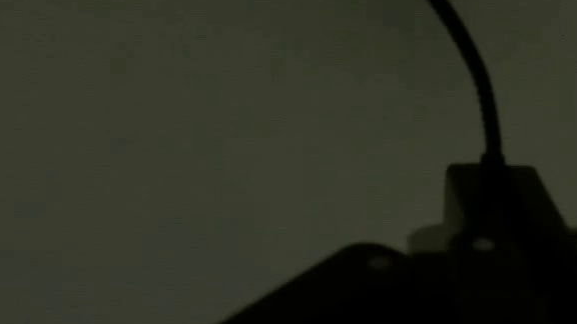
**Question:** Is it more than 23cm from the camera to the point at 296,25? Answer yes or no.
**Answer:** no

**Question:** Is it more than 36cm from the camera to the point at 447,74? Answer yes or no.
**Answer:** no

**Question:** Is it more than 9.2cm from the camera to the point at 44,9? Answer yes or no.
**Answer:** yes

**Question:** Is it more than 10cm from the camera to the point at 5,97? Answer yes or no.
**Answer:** yes

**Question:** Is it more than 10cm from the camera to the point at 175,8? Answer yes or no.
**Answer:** yes

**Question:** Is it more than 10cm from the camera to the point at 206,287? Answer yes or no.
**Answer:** yes

